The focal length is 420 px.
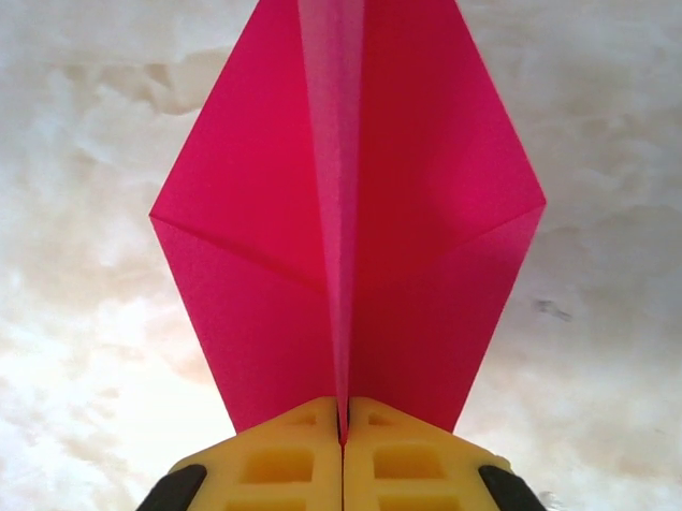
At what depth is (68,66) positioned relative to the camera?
176 mm

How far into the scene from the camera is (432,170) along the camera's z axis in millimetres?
88

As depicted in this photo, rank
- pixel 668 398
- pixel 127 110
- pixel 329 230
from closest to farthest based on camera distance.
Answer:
pixel 329 230, pixel 668 398, pixel 127 110

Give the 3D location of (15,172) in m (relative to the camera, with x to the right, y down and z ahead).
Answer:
(-0.138, -0.035, 0.178)

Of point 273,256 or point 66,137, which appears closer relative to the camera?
point 273,256

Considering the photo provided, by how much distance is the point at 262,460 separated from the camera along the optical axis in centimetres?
6.9

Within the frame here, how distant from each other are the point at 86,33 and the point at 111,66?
0.018 meters

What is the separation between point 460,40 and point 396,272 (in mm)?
50

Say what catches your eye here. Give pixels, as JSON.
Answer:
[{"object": "paper plane", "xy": [342, 214]}]

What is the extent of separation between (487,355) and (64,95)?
20.1 centimetres

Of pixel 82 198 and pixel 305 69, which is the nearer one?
pixel 305 69

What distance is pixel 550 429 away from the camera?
15.4 centimetres

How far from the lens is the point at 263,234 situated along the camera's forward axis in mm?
88

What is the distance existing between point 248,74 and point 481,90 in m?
0.050

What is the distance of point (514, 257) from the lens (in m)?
0.093

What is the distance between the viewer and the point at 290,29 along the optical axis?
9.3 cm

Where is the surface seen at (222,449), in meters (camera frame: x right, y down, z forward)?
(-0.019, 0.031, 0.068)

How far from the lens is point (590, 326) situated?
0.152 m
